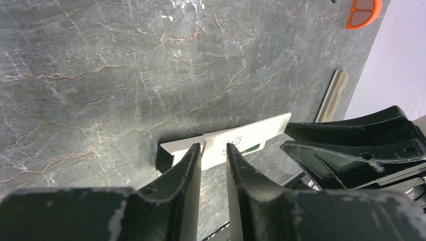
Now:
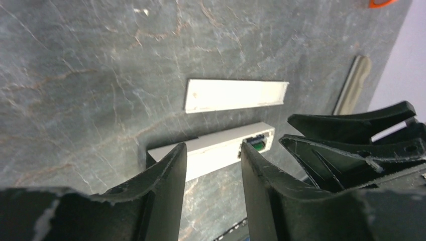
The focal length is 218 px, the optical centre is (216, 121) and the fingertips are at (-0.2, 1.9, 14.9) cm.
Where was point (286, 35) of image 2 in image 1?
[280, 47]
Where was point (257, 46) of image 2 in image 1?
[256, 55]
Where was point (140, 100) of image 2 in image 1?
[158, 96]
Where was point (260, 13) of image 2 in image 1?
[261, 26]
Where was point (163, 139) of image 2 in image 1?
[172, 134]
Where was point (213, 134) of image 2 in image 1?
[215, 132]
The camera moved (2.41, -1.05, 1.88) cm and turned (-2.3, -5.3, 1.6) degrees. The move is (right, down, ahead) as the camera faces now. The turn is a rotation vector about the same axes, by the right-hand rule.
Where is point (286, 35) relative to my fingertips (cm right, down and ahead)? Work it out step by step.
Match in image 1: (280, 47)
Lens distortion: small
Corrected for the turn = (280, 47) rotated by (2.3, 5.3, -1.6) degrees = (301, 32)
Disparity in x = 301 - 286 = 15 px
Pixels from centre = 301 - 216 = 85 px
Depth = (focal length × move right - pixels from centre × move ahead) / disparity = (218 × 2.41 - 85 × 1.88) / 15 = (525.38 - 159.8) / 15 = 365.58 / 15 = 24.4 cm
Right of the camera ≈ 7.9 cm
Down from the camera ≈ -9.7 cm
From the fingertips = (right, down, depth) - fingertips = (7.9, -9.7, 24.4) - (-0.2, 1.9, 14.9) = (8.1, -11.6, 9.5) cm
Between the fingers? no
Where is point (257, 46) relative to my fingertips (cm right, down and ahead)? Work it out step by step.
Match in image 1: (256, 55)
Lens distortion: small
Corrected for the turn = (256, 55) rotated by (2.3, 5.3, -1.6) degrees = (276, 42)
Disparity in x = 276 - 257 = 19 px
Pixels from centre = 276 - 216 = 60 px
Depth = (focal length × move right - pixels from centre × move ahead) / disparity = (218 × 2.41 - 60 × 1.88) / 19 = (525.38 - 112.8) / 19 = 412.58 / 19 = 21.7 cm
Right of the camera = (x - centre x) × depth / focal length = (257 - 216) × 21.7 / 218 = 4.1 cm
Down from the camera = (y - centre y) × depth / focal length = (46 - 121) × 21.7 / 218 = -7.5 cm
From the fingertips = (right, down, depth) - fingertips = (4.1, -7.5, 21.7) - (-0.2, 1.9, 14.9) = (4.3, -9.4, 6.8) cm
Between the fingers? no
